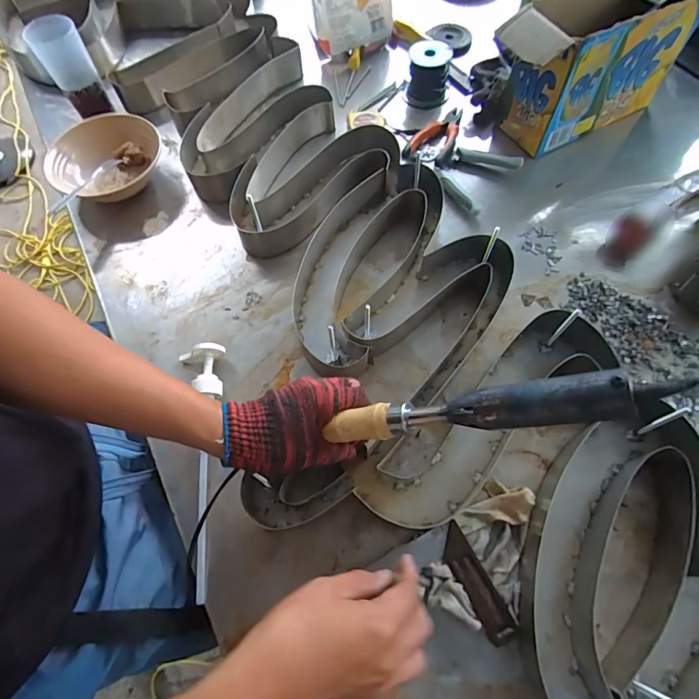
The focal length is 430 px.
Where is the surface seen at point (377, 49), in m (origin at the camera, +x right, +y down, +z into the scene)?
(0.054, -0.577, 0.829)

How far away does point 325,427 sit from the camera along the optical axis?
0.39 m

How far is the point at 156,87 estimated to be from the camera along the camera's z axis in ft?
2.46

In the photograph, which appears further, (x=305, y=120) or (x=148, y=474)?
(x=305, y=120)

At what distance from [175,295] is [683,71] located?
95.0 cm

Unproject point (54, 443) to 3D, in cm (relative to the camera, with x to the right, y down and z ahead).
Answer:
(-24.5, 7.8, 35.9)

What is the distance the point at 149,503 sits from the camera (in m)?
0.49

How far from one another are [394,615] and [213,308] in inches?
16.60

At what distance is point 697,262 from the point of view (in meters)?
0.53

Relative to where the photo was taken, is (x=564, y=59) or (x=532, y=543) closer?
(x=532, y=543)

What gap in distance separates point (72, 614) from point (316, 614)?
0.24 m

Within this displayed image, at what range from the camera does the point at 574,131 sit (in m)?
0.67

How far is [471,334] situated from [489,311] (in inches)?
1.62

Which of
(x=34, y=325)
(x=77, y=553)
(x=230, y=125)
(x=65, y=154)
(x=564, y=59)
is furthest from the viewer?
(x=230, y=125)

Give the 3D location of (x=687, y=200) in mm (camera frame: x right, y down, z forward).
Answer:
(497, -219, 635)

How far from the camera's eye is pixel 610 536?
17.00 inches

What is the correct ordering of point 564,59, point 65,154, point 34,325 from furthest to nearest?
point 65,154 → point 564,59 → point 34,325

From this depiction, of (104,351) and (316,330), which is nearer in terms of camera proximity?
(104,351)

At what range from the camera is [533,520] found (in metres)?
0.44

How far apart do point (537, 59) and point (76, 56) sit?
675 millimetres

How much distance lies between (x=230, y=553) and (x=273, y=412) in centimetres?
18.1

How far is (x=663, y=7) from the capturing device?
0.57 m

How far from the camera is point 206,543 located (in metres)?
0.45
